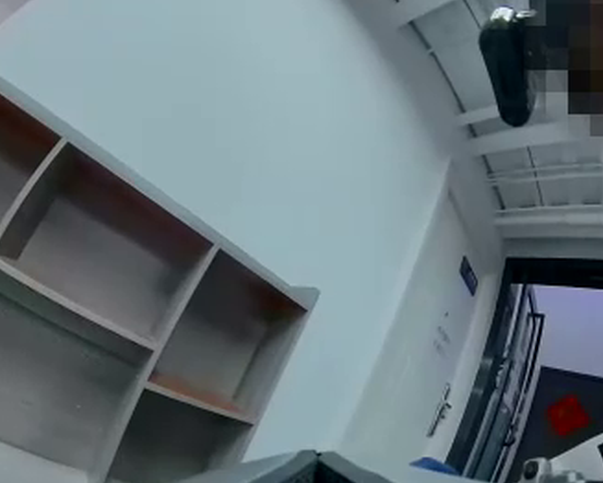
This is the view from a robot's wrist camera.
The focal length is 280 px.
> depth from camera for the point at (x=489, y=148)
Give it in m.
1.59 meters
> What depth does the camera see the point at (x=281, y=166) at, in m?
0.79 meters
> please estimate depth for the point at (x=565, y=330)
Give it in m.
2.66 meters
> The point at (x=436, y=181) and the point at (x=281, y=166): distance, in m?
0.86 meters
> Distance of the point at (x=321, y=83) from camera < 0.6 meters?
no
> For this image, determine the depth of the point at (x=528, y=373). Give it in m.
1.90 meters
